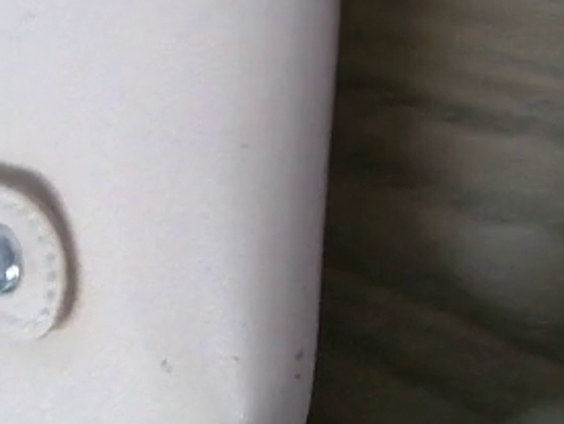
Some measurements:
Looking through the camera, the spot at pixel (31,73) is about 11 centimetres away.
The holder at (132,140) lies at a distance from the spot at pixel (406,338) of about 4 centimetres.
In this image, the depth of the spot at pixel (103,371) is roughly 10 centimetres.
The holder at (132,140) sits 10 centimetres from the camera.
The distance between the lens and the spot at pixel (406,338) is 10 centimetres.
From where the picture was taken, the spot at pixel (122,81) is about 10 centimetres away.
